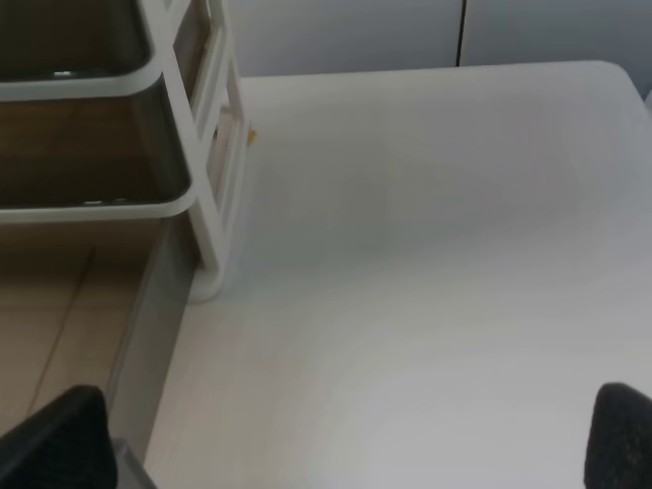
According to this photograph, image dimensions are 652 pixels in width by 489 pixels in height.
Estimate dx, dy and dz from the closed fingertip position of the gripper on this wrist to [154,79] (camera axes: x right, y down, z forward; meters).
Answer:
(-0.096, -0.122, 0.214)

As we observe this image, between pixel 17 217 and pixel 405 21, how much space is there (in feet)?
1.880

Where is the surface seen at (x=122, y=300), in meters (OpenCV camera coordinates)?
(-0.151, 0.038, 0.463)

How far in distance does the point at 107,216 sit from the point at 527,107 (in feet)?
1.401

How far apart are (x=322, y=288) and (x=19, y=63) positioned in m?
0.255

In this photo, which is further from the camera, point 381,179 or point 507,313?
point 381,179

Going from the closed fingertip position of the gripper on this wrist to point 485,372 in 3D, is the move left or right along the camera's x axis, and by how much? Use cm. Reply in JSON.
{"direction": "right", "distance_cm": 10.6}

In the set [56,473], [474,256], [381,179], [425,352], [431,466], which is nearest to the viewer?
[56,473]

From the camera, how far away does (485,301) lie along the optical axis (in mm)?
461

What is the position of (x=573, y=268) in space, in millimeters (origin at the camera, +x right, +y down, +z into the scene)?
(192, 15, 478)

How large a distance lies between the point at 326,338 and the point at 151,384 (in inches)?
4.94

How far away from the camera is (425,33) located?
808 millimetres

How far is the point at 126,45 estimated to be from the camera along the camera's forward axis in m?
0.317

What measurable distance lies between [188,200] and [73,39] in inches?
4.73

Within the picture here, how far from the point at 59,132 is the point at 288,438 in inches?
9.11

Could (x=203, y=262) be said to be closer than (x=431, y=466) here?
No

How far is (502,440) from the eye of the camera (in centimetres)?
38.8

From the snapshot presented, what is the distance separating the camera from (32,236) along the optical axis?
511mm

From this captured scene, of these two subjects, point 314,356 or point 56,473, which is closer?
point 56,473

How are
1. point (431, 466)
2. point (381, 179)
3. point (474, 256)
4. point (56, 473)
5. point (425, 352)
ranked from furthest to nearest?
point (381, 179)
point (474, 256)
point (425, 352)
point (431, 466)
point (56, 473)

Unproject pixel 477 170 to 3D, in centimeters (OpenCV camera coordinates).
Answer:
(13.9, -7.1, 55.9)

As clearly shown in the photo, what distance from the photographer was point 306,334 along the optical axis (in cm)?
44.8

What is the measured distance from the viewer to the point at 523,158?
1.858 feet

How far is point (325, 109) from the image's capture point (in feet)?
2.073

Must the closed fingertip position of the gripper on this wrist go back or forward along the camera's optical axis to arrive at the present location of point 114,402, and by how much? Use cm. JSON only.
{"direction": "forward", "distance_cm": 20.4}

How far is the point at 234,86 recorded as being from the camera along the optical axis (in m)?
0.574

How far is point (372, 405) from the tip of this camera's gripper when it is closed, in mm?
299
